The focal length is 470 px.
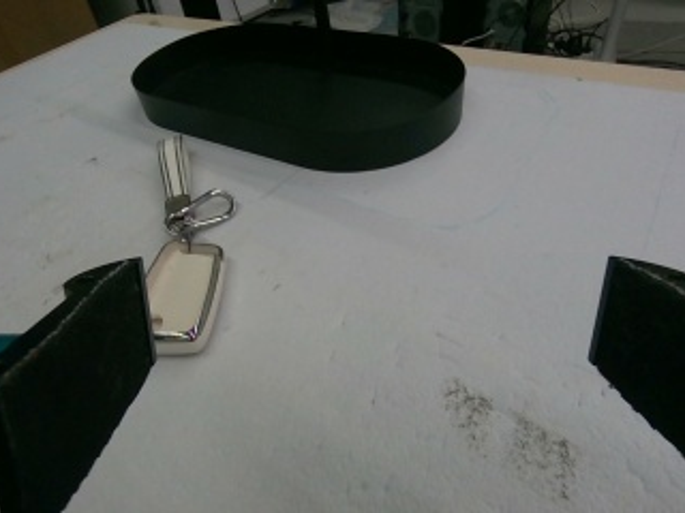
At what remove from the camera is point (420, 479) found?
0.543 ft

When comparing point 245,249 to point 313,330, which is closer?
point 313,330

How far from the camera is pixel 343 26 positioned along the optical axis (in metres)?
2.277

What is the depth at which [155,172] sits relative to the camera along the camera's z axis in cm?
33.2

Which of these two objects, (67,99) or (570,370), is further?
(67,99)

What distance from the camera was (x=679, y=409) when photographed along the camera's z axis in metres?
0.077

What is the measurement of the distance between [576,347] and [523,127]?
0.586ft

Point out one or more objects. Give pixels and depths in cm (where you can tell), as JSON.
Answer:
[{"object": "white key fob", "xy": [187, 293], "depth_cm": 24.1}, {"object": "pale strap", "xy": [172, 167], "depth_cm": 30.8}, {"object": "tray", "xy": [414, 118]}]

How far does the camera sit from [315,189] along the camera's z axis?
0.967ft

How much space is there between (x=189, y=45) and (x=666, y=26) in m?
2.113

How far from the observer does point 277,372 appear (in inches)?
7.94

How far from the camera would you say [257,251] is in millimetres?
259

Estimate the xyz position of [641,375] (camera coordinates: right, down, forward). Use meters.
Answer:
(0.052, 0.021, 0.084)

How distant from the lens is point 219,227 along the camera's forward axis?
27.8 centimetres

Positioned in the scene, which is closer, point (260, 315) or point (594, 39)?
point (260, 315)

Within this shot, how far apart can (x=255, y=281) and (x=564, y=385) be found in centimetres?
14.9

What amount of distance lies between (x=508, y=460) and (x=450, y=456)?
0.020 meters

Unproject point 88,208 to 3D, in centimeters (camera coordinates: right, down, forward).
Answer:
(-17.3, -3.3, 30.8)
